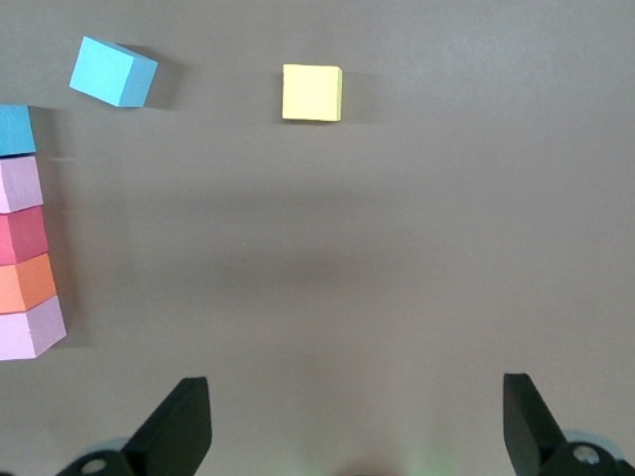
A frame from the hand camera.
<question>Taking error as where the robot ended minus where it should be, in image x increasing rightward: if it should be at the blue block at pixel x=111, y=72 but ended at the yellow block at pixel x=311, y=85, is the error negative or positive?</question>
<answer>positive</answer>
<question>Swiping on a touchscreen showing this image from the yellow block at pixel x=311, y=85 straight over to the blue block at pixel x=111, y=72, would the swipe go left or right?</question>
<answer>left</answer>
